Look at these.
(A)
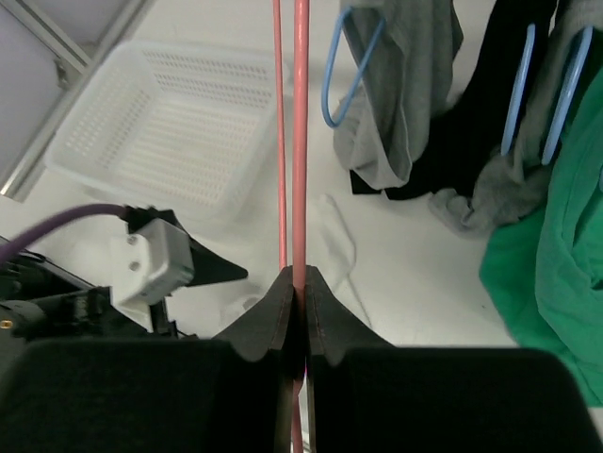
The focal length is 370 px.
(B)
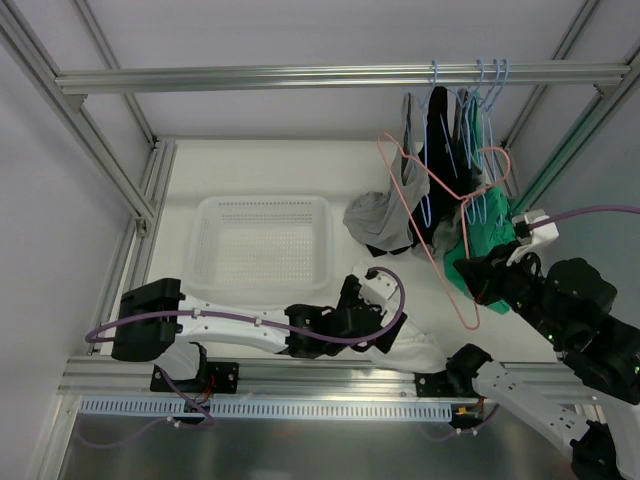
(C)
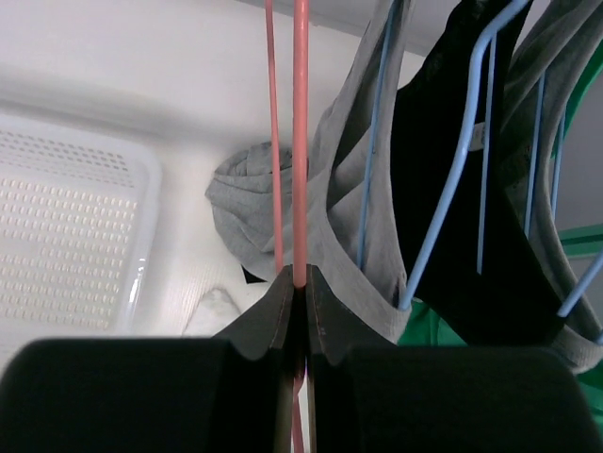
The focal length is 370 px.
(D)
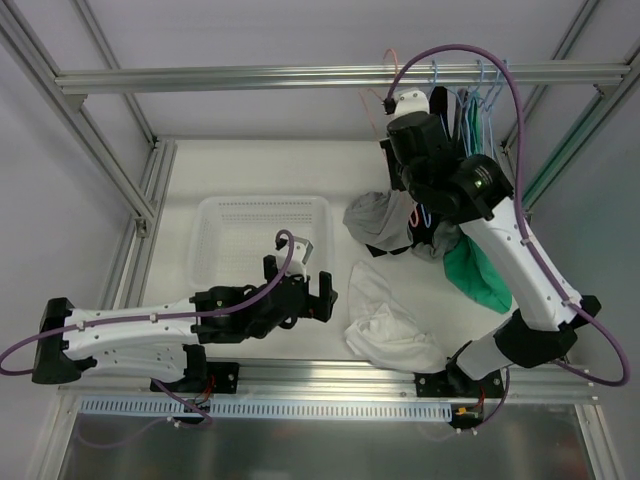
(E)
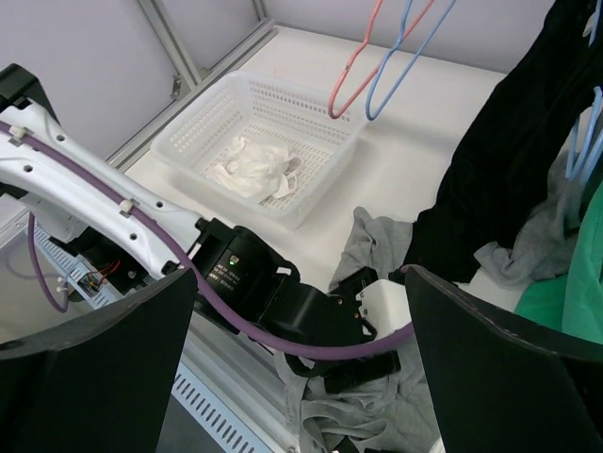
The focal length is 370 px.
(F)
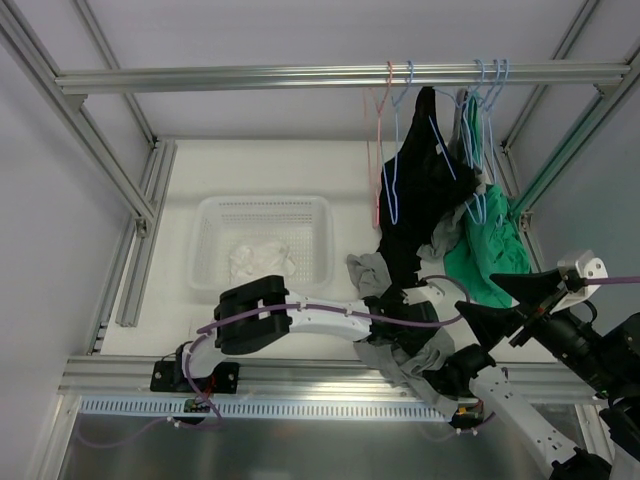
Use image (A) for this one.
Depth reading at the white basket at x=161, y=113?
682 mm

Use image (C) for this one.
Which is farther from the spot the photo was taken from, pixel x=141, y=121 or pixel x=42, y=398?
Pixel x=141, y=121

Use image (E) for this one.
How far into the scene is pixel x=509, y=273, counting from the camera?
489 mm

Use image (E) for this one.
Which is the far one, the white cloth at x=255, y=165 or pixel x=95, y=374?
The white cloth at x=255, y=165

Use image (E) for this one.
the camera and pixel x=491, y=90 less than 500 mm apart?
No

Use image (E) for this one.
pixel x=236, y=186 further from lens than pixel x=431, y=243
Yes

